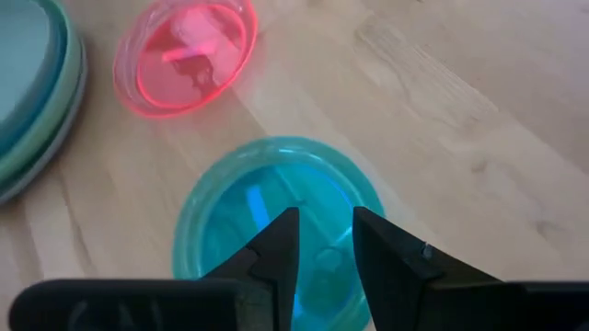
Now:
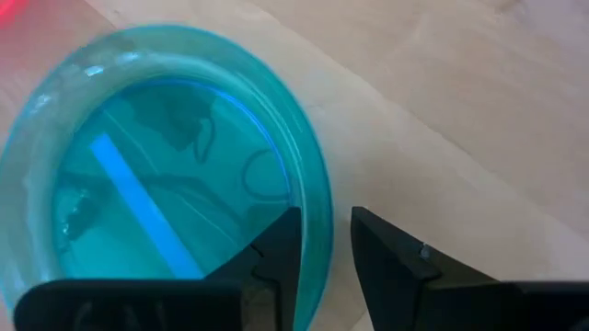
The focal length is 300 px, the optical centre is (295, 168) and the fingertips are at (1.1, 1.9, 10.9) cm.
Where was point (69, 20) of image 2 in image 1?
[239, 125]
